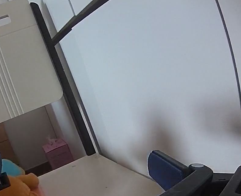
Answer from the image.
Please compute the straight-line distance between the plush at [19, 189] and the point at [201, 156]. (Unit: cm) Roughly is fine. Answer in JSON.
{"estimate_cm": 28}
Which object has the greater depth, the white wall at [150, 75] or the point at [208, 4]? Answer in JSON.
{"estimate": "white wall at [150, 75]"}
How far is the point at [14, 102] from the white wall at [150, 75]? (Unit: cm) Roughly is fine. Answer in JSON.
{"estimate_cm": 39}
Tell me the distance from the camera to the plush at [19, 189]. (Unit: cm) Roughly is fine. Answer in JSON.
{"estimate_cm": 32}
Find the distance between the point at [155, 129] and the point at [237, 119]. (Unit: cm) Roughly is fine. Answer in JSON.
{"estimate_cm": 15}
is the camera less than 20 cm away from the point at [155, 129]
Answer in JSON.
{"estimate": false}
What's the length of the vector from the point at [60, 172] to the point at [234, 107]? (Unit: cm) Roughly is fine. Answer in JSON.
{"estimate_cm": 46}
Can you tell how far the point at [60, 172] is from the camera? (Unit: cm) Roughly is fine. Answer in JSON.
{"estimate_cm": 54}
